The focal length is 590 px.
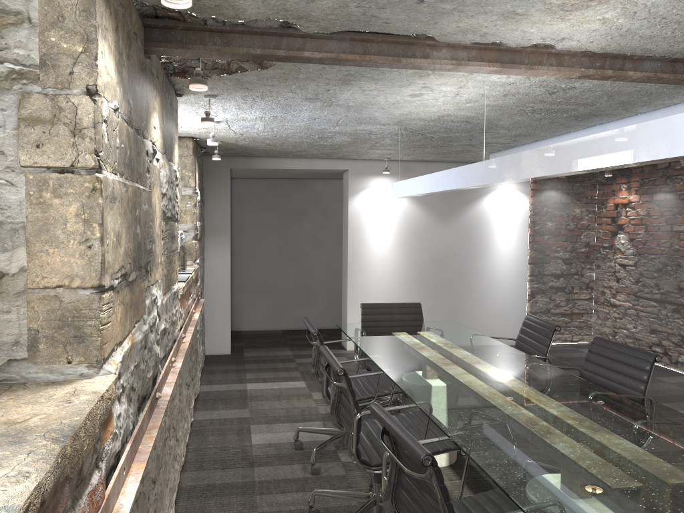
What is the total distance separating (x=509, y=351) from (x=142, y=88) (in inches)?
96.6

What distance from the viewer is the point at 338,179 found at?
7.95 meters

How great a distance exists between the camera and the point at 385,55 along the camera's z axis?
2295mm

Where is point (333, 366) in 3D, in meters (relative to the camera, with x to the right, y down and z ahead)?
(-0.04, 0.48, 2.56)

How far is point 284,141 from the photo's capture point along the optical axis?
203 inches

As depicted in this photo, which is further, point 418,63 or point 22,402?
point 418,63

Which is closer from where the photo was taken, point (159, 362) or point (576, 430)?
point (576, 430)

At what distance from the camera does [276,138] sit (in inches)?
197

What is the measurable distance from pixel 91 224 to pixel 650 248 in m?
4.79

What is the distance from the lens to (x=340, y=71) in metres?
2.77

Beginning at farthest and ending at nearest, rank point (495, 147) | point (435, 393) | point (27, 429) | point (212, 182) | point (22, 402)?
point (212, 182), point (495, 147), point (435, 393), point (22, 402), point (27, 429)

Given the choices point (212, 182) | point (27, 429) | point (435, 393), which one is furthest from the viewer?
point (212, 182)

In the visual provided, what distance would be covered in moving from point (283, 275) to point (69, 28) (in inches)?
259

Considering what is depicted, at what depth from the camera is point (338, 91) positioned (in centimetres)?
319

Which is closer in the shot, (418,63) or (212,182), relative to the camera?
(418,63)

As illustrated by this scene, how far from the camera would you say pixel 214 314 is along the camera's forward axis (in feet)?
21.0

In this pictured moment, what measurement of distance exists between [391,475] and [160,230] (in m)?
1.38

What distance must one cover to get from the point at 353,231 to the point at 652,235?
2.99 meters

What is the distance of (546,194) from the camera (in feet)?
21.7

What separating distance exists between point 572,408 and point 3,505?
2123 millimetres

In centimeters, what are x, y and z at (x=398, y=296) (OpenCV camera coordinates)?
(65, 46, 677)

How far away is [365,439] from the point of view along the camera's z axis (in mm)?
2785

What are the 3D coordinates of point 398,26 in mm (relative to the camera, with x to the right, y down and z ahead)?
(202, -825, 2123)
